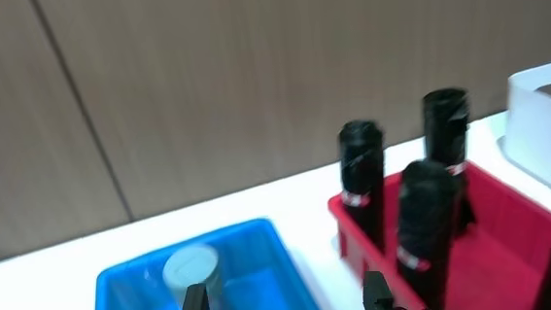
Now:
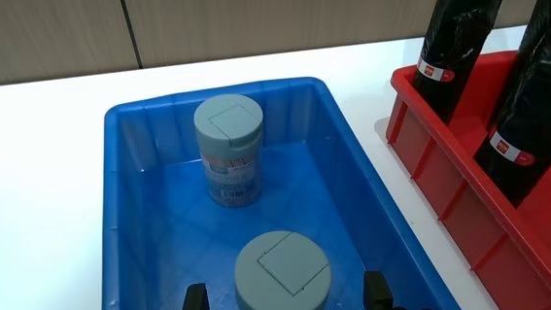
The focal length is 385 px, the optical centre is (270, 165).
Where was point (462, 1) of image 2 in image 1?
[355, 148]
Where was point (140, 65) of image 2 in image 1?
[130, 219]
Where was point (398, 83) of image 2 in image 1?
[332, 209]
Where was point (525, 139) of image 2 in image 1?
[416, 250]
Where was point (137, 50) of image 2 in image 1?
[127, 207]
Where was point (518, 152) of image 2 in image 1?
[417, 259]
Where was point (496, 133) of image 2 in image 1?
[399, 246]
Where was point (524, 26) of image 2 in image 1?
hidden
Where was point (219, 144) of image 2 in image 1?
[184, 290]
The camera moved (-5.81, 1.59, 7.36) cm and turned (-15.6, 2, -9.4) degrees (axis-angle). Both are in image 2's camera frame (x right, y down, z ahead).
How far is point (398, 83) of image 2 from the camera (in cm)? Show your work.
Same point in image 1: (332, 209)
Lens distortion: small
Corrected for the turn = (332, 209) rotated by (15.6, -2, 9.4) degrees = (319, 112)
Shift in x = 319 - 398 = -79 px
Pixels from centre = 319 - 270 = 49 px
Depth = (focal length * move right - pixels from centre * move ahead) / shift = (385 * (-5.81) - 49 * 7.36) / (-79) = (-2236.85 - 360.64) / (-79) = -2597.49 / (-79) = 32.9 cm
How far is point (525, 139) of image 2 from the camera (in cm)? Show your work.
Same point in image 1: (416, 250)
Lens distortion: small
Corrected for the turn = (416, 250) rotated by (15.6, -2, 9.4) degrees = (390, 164)
Shift in x = 390 - 525 = -135 px
Pixels from centre = 390 - 270 = 120 px
Depth = (focal length * move right - pixels from centre * move ahead) / shift = (385 * (-5.81) - 120 * 7.36) / (-135) = (-2236.85 - 883.2) / (-135) = -3120.05 / (-135) = 23.1 cm
